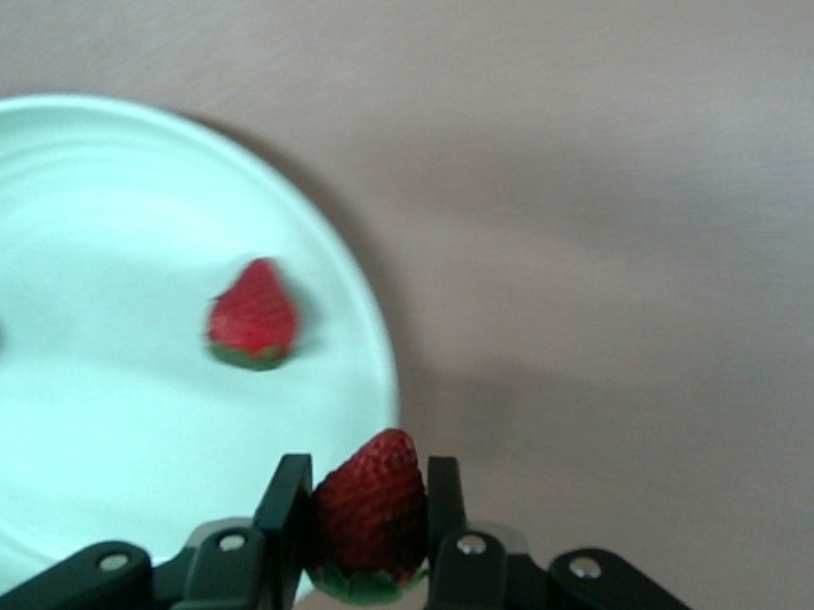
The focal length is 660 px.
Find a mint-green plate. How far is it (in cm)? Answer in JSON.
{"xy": [83, 196], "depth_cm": 22.0}
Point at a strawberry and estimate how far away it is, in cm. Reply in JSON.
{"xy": [370, 509], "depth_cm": 13.8}
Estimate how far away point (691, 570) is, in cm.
26.1
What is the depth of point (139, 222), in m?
0.22
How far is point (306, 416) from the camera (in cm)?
23.7
